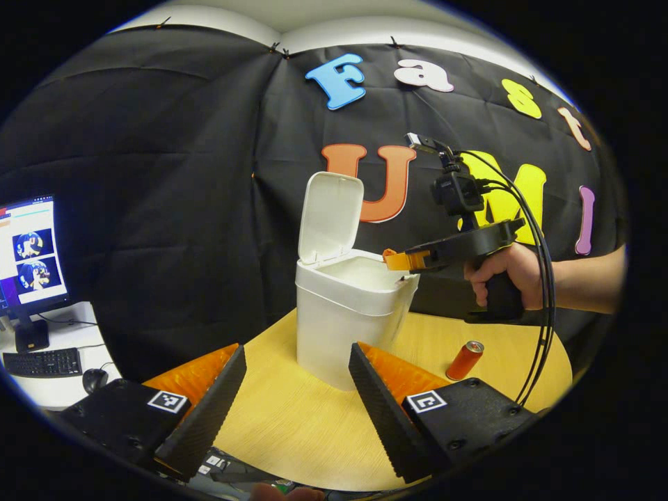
[request] Which one is farther, camera-wise: the red pop can seen at (x=463, y=360) or the wooden table seen at (x=291, y=424)?
[reply] the red pop can
[request] Not the pixel distance, the real one: how far is the wooden table seen at (x=291, y=424) from the white bin seen at (x=339, y=320)?
[reply] 25.0 cm
[request] Is the white bin seen at (x=339, y=320) less than 50 cm from the camera? Write 1 for yes and 0 for no.
[reply] 1
[request] which of the spot at pixel (x=401, y=116) and the spot at pixel (x=322, y=231) does the camera see from farther away
[reply] the spot at pixel (x=401, y=116)
[request] Is the spot at pixel (x=459, y=300) in front of the spot at pixel (x=181, y=149), as seen from the camera? Write 1 for yes and 0 for no.
[reply] 0
[request] Compute the depth of the spot at pixel (x=326, y=232) in camera coordinates.
[reply] 42.8 cm
[request] Between the spot at pixel (x=459, y=300) and the red pop can seen at (x=463, y=360), what's the distance?
[reply] 31.3 cm
[request] Is the spot at pixel (x=120, y=280) less than 30 cm away from where the picture was taken? Write 1 for yes and 0 for no.
[reply] 0
